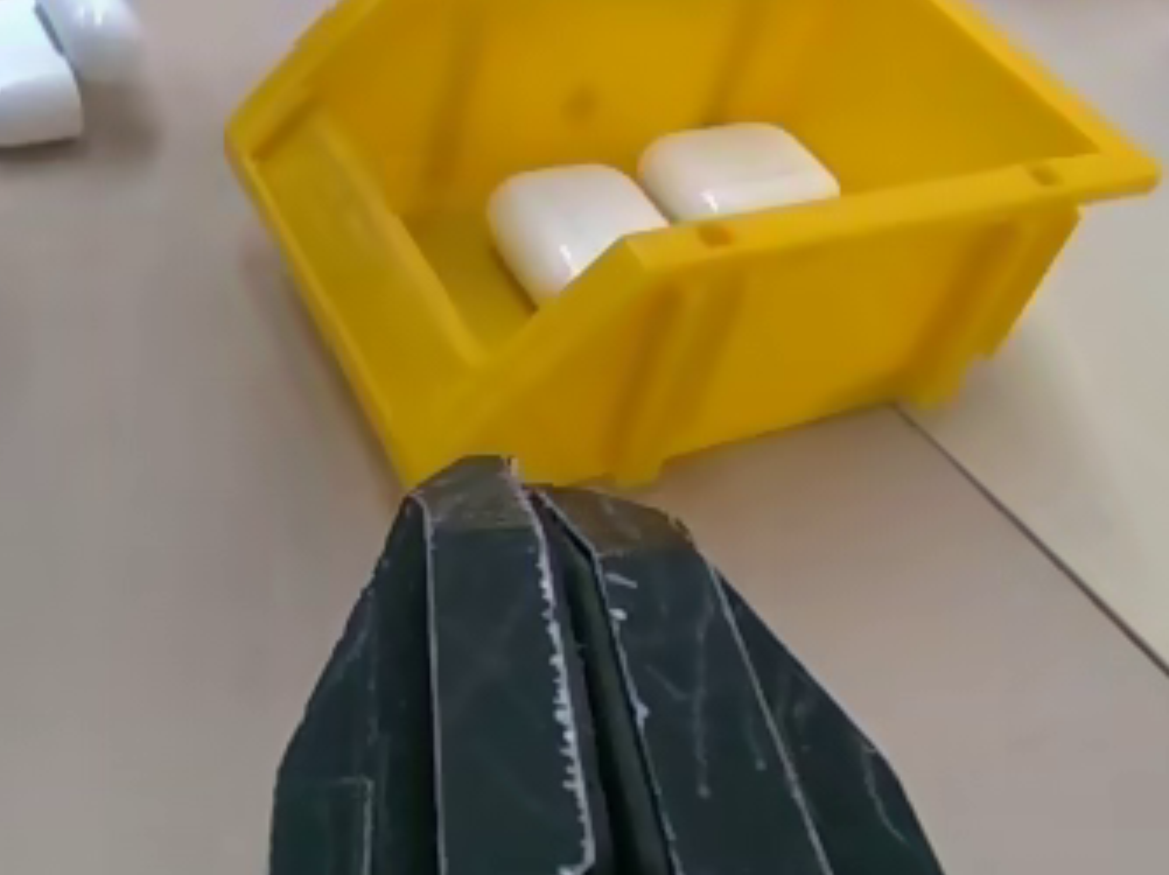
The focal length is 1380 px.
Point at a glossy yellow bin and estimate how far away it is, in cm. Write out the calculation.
Pixel: (477, 61)
Endpoints: (275, 234), (1151, 159)
Size in pixels = sqrt((1151 - 275)^2 + (234 - 159)^2) = 879 px
Physical size: about 19.4 cm
Depth = focal length * physical size / size in pixels = 1380 * 19.4 / 879 = 30.5 cm
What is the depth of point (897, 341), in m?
0.310
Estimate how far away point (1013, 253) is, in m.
0.294
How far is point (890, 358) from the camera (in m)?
0.315
